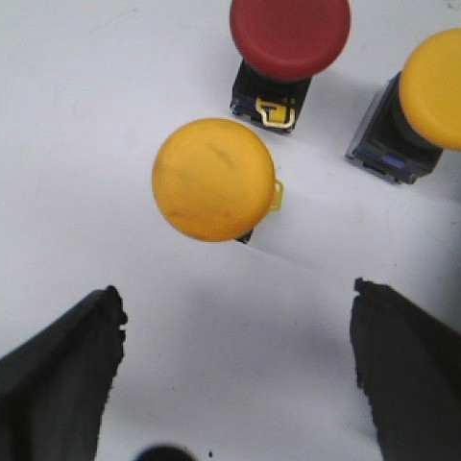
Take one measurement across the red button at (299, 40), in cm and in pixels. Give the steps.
Actual size ≈ 3.5 cm
Opposite edges: (233, 40), (346, 40)
Apparent size = 346 - 233 = 113 px
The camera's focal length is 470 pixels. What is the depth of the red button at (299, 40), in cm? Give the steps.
Depth = focal length × actual size / apparent size = 470 × 3.5 / 113 = 14.6 cm
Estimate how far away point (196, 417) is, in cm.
20.9
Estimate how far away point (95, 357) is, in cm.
10.2
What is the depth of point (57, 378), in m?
0.082
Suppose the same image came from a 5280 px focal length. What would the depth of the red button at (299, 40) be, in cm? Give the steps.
Depth = focal length × actual size / apparent size = 5280 × 3.5 / 113 = 163.5 cm
